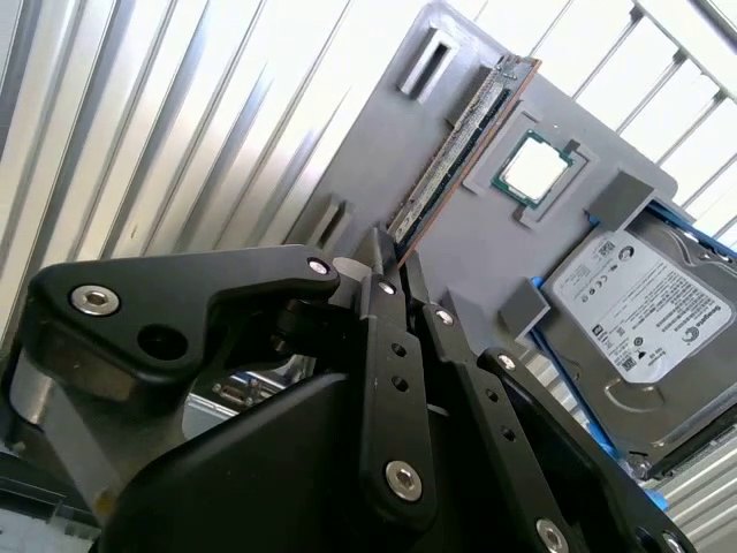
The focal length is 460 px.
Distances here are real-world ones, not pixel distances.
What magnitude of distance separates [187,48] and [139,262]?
22.6 cm

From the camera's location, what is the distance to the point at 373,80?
26.5 centimetres

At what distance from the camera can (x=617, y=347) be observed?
0.816 ft

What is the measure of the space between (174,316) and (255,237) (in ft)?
0.81

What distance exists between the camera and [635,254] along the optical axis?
0.27 metres

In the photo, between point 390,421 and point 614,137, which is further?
point 614,137

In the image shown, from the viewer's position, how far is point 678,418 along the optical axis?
8.13 inches

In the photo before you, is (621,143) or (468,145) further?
(621,143)

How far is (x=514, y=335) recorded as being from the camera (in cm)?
31.1

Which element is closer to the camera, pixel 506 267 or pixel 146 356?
pixel 146 356

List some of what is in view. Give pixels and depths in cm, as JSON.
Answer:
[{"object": "small square silver-topped processor chip", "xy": [532, 169], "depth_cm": 27.8}, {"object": "grey plastic holder tray", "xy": [461, 271], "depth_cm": 32.3}]

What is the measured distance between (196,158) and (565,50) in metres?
0.23

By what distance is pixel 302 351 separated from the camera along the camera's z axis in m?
0.11

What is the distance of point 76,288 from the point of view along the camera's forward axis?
0.07 metres

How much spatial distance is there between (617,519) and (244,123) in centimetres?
26.6

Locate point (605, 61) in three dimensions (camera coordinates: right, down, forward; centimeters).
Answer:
(14.1, -12.7, 26.8)

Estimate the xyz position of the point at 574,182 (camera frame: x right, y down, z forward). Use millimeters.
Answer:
(130, -58, 284)

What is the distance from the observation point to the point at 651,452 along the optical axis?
213mm
